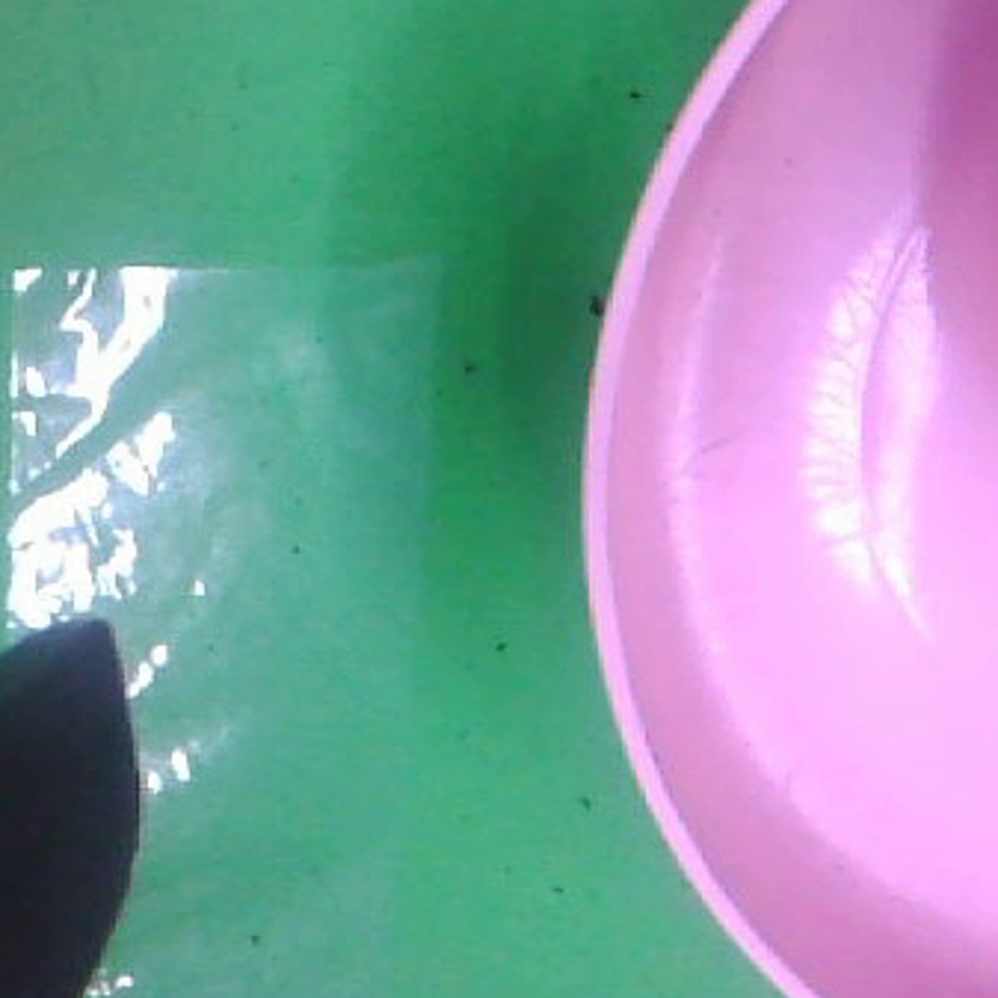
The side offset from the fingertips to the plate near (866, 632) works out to 3.4 cm right.
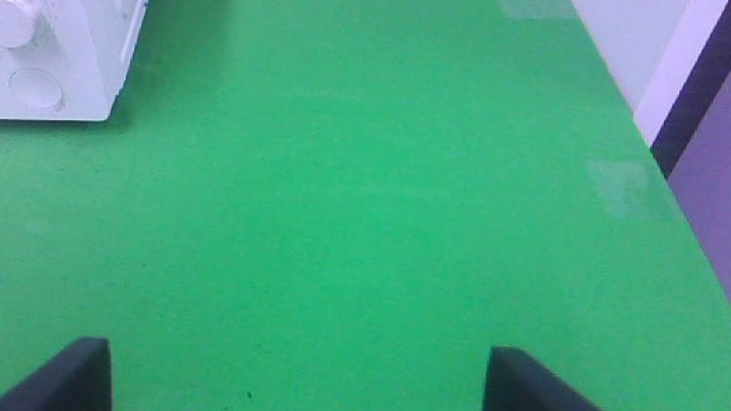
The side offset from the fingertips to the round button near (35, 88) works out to 17.9 cm left.
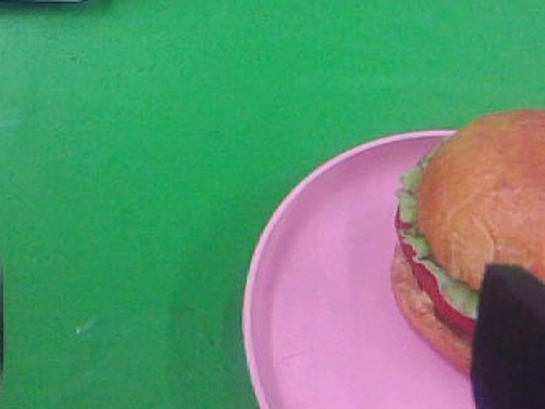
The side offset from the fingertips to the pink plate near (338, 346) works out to 4.7 cm right.
